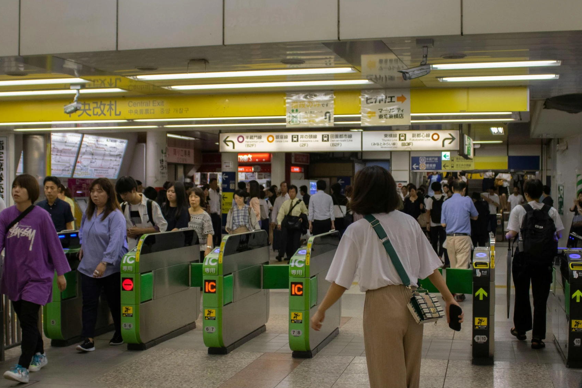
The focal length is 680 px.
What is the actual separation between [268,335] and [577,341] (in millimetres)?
3138

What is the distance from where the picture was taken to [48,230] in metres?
5.51

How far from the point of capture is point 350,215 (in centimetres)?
1514

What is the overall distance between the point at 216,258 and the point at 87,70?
11.6 ft

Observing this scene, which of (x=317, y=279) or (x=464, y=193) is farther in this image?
(x=464, y=193)

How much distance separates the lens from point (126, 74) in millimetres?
8747

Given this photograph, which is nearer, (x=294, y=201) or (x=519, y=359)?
(x=519, y=359)

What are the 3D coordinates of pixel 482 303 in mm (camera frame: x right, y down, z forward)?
(1670, 959, 5895)

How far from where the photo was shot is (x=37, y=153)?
14.4 m

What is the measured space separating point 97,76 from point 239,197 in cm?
364

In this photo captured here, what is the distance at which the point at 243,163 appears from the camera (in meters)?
22.9

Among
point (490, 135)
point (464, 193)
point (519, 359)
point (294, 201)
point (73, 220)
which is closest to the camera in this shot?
point (519, 359)

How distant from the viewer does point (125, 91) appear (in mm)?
10764

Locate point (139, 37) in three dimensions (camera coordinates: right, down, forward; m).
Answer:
(-1.60, -1.65, 7.15)

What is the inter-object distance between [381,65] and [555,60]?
6.34 feet

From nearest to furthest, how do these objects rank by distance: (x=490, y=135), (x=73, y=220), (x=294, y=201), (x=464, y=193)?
1. (x=73, y=220)
2. (x=464, y=193)
3. (x=294, y=201)
4. (x=490, y=135)

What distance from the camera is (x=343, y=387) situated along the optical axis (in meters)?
5.27

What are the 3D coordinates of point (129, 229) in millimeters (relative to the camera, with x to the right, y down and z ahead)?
(-1764, 384, 7396)

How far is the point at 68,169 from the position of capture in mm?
15771

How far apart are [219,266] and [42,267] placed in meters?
1.60

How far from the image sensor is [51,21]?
24.1 ft

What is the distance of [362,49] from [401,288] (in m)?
4.15
